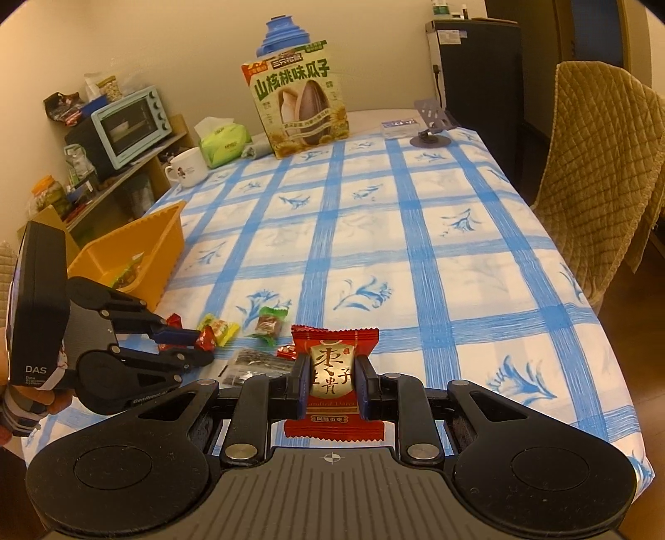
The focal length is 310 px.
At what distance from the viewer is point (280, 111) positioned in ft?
1.97

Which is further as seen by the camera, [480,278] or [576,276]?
[576,276]

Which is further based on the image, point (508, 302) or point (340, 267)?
point (340, 267)

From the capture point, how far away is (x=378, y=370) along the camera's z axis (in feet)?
0.81

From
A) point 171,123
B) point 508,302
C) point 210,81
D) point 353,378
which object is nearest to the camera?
point 353,378

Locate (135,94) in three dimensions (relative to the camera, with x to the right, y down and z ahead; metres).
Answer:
(-0.922, -0.906, 1.025)

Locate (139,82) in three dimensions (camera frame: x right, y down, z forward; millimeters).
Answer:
(-972, -1029, 1080)

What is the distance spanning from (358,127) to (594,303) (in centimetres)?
78.5

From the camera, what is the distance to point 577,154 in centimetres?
57.9

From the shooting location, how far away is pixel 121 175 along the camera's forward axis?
3.297 feet

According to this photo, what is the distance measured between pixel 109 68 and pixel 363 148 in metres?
1.57

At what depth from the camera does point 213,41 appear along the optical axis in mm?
1007

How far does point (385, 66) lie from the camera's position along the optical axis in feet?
3.47

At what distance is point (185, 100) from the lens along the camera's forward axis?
123.3cm

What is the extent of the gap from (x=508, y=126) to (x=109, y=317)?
118.9 cm

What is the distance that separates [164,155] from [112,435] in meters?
1.58

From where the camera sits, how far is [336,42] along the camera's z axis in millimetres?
1001

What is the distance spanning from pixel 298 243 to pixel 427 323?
0.21 meters

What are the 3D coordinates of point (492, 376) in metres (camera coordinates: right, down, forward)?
(0.127, 0.071, 0.217)

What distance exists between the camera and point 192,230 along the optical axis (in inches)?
20.34

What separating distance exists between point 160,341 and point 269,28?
780mm

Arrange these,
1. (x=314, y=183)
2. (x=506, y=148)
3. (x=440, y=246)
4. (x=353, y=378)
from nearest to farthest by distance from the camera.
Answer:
(x=353, y=378)
(x=440, y=246)
(x=314, y=183)
(x=506, y=148)

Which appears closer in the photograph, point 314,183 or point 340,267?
point 340,267
